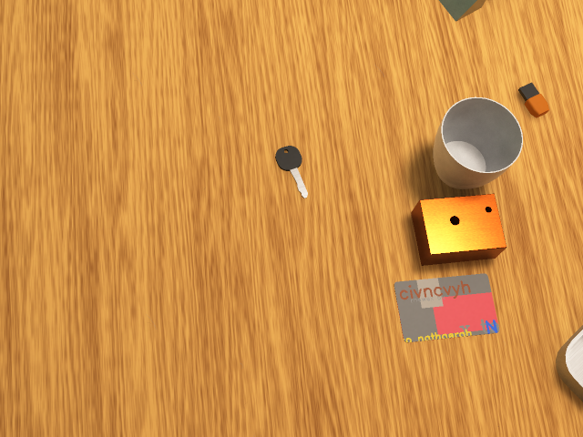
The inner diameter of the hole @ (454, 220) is 0.9 centimeters.
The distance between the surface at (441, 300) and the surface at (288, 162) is 18.3 centimeters.
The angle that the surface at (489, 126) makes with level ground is 80 deg.
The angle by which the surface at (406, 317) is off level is 0 deg.
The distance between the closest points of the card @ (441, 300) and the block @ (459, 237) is 1.3 centimeters.
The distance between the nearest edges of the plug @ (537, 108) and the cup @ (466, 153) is 6.6 centimeters.
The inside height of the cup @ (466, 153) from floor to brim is 6.3 centimeters.
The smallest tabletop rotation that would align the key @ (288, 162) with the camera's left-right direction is 68 deg.
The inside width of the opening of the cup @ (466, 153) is 7.0 centimeters.
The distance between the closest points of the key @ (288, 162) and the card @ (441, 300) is 10.8 centimeters.
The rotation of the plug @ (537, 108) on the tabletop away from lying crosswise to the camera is 61 deg.
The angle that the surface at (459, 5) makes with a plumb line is 37 deg.
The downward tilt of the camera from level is 68 deg.
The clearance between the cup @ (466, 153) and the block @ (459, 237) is 0.8 centimeters.
